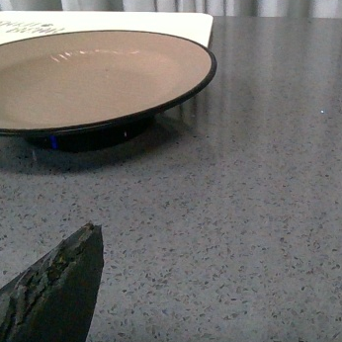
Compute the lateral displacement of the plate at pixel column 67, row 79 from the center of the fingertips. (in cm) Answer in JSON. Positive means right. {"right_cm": -15.9}
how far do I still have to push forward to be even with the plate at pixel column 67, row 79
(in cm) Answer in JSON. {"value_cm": 29.0}
